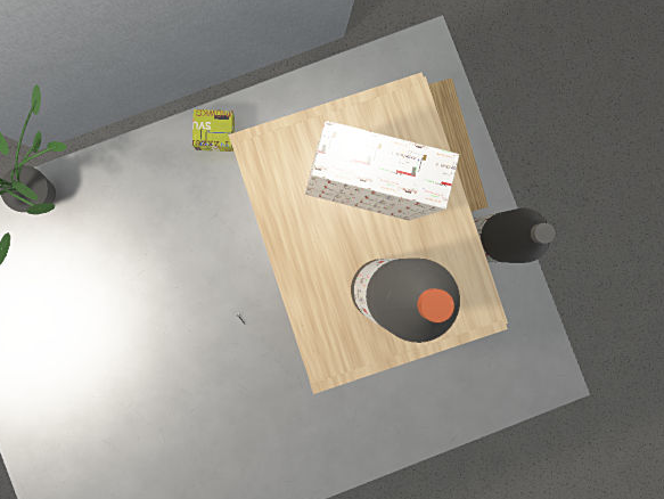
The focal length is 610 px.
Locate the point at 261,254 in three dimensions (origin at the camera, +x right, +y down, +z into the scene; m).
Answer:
(-0.139, 0.010, 1.197)

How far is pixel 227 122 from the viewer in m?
1.142

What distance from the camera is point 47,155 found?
206.6 centimetres

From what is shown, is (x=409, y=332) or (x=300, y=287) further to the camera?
(x=300, y=287)

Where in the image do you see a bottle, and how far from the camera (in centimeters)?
[407,297], 60.3 centimeters

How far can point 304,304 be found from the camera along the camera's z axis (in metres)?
0.869

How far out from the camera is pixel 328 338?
871mm

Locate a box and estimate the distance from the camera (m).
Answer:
(380, 172), 0.681 m

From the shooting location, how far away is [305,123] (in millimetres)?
874

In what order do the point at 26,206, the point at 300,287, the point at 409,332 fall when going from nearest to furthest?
the point at 409,332 → the point at 300,287 → the point at 26,206

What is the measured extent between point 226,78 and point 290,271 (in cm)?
140.7

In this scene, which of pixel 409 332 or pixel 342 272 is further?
pixel 342 272

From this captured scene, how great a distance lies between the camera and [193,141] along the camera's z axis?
3.727 feet

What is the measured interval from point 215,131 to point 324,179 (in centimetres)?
52.2

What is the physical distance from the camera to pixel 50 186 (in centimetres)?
112.1

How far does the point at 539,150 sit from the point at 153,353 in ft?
5.213

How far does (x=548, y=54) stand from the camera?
87.42 inches

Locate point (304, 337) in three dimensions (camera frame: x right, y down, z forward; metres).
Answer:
(-0.039, 0.125, 0.868)

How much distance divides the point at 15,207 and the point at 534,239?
890 millimetres
